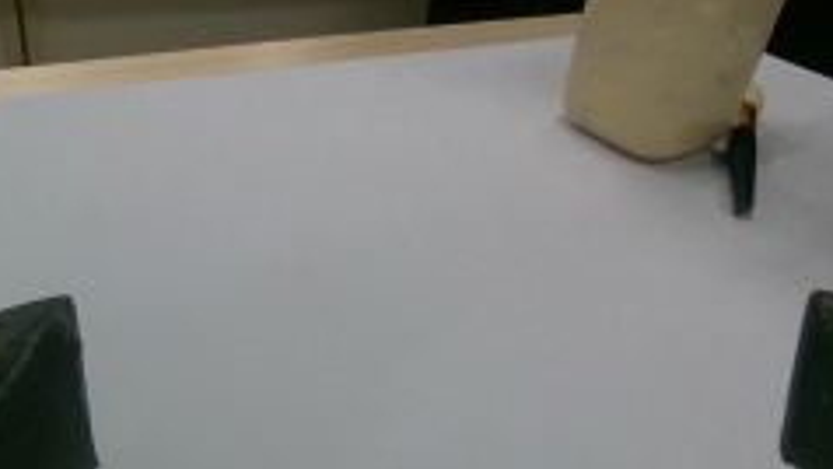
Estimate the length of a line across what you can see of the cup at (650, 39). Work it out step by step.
Actual size ≈ 9.5 cm
Edges: (581, 19), (752, 69)
Apparent size = sqrt((752 - 581)^2 + (69 - 19)^2) = 178 px
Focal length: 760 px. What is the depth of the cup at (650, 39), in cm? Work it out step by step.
Depth = focal length * actual size / apparent size = 760 * 9.5 / 178 = 40.6 cm
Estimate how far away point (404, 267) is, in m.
0.31
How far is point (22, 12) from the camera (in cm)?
140.5
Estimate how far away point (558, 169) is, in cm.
40.5
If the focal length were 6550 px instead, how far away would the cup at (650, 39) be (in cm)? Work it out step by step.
Depth = focal length * actual size / apparent size = 6550 * 9.5 / 178 = 349.6 cm
